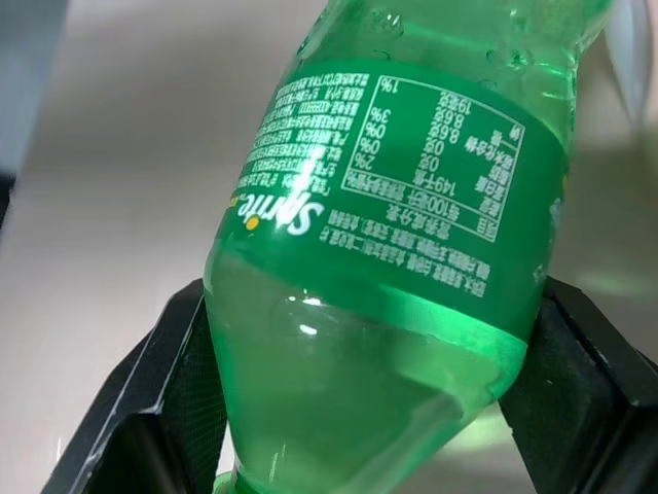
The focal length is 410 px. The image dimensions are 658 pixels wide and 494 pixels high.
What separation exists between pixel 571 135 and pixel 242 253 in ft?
0.198

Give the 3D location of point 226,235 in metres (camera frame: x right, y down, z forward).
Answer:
(-0.016, -0.002, 0.066)

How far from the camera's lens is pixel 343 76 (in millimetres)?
65

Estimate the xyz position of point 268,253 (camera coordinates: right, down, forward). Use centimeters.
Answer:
(-0.8, 0.1, 6.0)

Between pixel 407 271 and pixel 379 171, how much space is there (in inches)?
0.59

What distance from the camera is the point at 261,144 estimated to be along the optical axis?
7.1 centimetres

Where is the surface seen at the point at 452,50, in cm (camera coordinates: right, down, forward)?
(2.0, -3.1, 6.4)

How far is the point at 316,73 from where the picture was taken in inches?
2.68

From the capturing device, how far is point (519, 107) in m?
0.063

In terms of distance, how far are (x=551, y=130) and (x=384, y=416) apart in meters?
0.053

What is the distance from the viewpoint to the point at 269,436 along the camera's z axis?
6.6cm

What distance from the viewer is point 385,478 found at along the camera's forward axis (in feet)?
0.227

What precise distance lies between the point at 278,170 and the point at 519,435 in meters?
0.067

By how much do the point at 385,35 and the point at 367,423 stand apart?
0.062m

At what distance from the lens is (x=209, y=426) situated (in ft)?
0.238

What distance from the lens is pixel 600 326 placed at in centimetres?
6.6

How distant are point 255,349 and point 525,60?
0.209 ft

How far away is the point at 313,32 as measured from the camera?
0.256 feet
